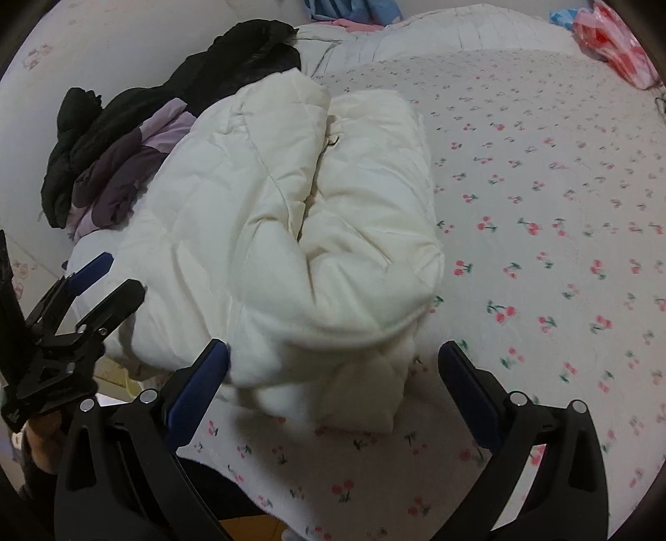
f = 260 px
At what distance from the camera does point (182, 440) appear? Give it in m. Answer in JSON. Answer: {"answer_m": 0.062}
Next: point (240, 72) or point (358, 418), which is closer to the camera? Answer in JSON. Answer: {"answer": "point (358, 418)"}
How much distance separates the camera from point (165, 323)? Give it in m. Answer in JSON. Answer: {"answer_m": 0.123}
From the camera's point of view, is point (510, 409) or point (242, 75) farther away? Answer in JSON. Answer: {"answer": "point (242, 75)"}
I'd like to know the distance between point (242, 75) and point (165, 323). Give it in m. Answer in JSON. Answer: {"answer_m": 0.719}
